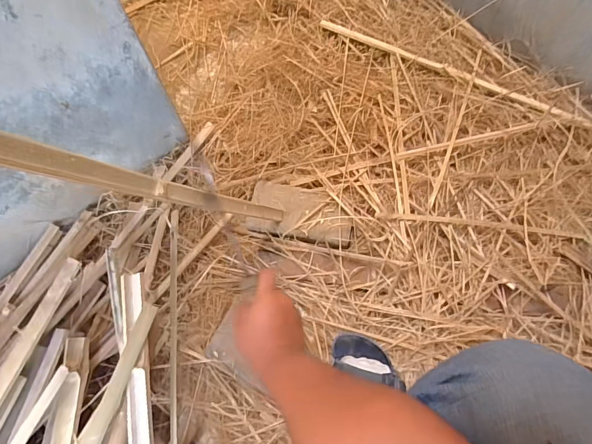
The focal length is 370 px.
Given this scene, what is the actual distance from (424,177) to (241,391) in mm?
521

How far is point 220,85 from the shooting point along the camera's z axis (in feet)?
3.057

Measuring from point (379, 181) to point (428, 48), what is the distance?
0.388 metres

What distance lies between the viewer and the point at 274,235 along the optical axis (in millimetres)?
727

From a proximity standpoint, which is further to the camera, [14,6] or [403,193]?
[403,193]

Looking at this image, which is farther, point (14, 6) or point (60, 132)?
point (60, 132)

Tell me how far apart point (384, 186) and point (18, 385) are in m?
0.733

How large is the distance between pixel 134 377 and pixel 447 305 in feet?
1.748

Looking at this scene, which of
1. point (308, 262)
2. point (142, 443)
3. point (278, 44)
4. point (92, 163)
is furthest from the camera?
point (278, 44)

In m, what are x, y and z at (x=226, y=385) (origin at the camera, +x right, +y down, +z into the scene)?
(-0.121, 0.283, 0.651)

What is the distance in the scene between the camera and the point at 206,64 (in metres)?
0.956

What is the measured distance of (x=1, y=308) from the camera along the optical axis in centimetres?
67.1

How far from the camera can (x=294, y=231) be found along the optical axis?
732 mm

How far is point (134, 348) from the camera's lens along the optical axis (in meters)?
0.601

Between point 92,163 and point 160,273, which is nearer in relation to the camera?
point 92,163

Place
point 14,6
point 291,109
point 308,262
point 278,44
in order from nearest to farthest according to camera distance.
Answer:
1. point 14,6
2. point 308,262
3. point 291,109
4. point 278,44

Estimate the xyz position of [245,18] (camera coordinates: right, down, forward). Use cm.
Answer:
(-13.3, -54.3, 98.2)

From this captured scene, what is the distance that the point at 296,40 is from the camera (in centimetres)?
86.7

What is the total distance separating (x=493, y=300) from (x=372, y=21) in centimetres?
67.2

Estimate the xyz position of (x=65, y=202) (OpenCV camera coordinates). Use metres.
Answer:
(-0.437, -0.038, 0.705)

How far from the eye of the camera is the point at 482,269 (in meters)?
0.677

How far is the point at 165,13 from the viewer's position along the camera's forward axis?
3.399ft

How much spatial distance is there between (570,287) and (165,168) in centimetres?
81.0
